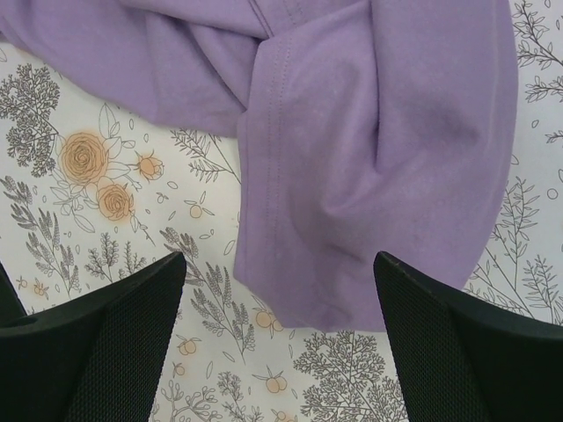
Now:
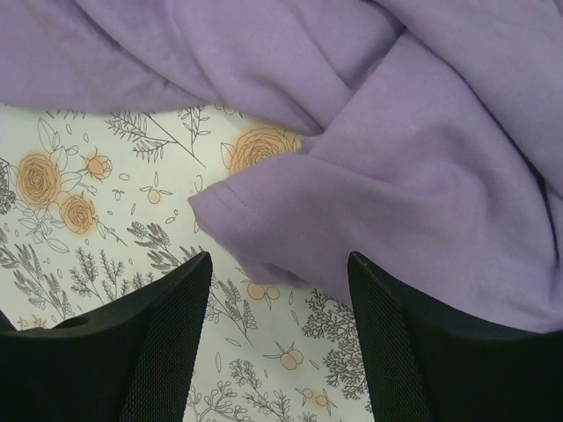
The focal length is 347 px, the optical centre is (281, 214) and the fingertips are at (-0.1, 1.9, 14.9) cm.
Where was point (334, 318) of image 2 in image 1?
[323, 361]
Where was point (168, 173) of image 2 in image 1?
[216, 196]
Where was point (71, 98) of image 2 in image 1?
[139, 103]
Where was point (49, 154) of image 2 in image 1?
[104, 139]
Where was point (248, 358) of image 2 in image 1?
[238, 373]
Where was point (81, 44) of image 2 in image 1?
[181, 66]
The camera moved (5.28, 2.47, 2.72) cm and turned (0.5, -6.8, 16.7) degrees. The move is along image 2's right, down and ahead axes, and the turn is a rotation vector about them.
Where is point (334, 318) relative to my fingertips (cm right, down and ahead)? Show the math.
In image 1: (323, 361)
Lens distortion: small
Without the rotation = (323, 361) rotated by (-0.5, 6.8, -16.7) degrees = (408, 344)
Shift in x = 408 - 334 = 74 px
Pixels from centre = 408 - 281 = 127 px
Depth = (focal length × move right - pixels from centre × move ahead) / shift = (347 × 5.28 - 127 × 2.72) / 74 = (1832.16 - 345.44) / 74 = 1486.72 / 74 = 20.1 cm
Right of the camera = (x - centre x) × depth / focal length = (334 - 281) × 20.1 / 347 = 3.1 cm
Down from the camera = (y - centre y) × depth / focal length = (318 - 214) × 20.1 / 347 = 6.0 cm
From the fingertips = (right, down, depth) - fingertips = (3.1, 6.0, 20.1) - (-0.1, 1.9, 14.9) = (3.2, 4.1, 5.2) cm
Is that point where the fingertips would close? no
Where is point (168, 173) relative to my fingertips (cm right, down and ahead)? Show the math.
In image 1: (216, 196)
Lens distortion: small
Without the rotation = (216, 196) rotated by (-0.5, 6.8, -16.7) degrees = (255, 212)
Shift in x = 255 - 168 = 87 px
Pixels from centre = 255 - 281 = -26 px
Depth = (focal length × move right - pixels from centre × move ahead) / shift = (347 × 5.28 - (-26) × 2.72) / 87 = (1832.16 - (-70.72)) / 87 = 1902.88 / 87 = 21.9 cm
Right of the camera = (x - centre x) × depth / focal length = (168 - 281) × 21.9 / 347 = -7.1 cm
Down from the camera = (y - centre y) × depth / focal length = (173 - 214) × 21.9 / 347 = -2.6 cm
From the fingertips = (right, down, depth) - fingertips = (-7.1, -2.6, 21.9) - (-0.1, 1.9, 14.9) = (-7.0, -4.5, 7.0) cm
Is that point where the fingertips would close? no
